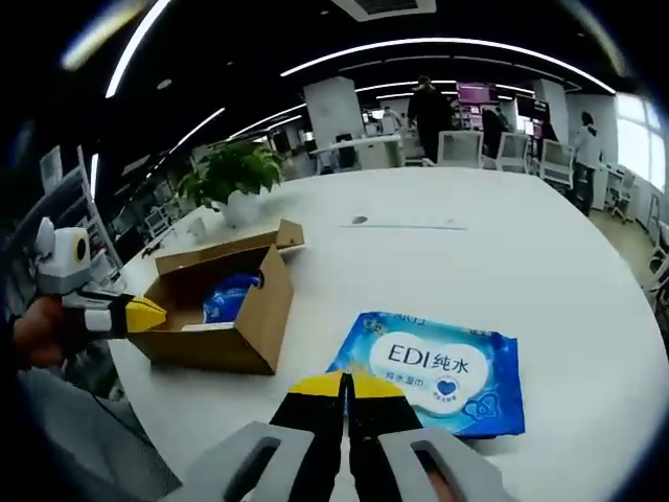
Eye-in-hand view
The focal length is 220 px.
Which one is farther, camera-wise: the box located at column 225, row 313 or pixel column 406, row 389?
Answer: The box located at column 225, row 313
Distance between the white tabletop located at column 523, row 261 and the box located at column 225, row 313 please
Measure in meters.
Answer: 0.466 m
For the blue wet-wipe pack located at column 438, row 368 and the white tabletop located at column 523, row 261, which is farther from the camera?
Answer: The white tabletop
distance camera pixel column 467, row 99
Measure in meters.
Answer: 2.035 m
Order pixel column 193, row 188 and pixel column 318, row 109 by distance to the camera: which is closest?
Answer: Pixel column 193, row 188
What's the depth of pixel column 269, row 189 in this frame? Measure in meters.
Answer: 0.719 m
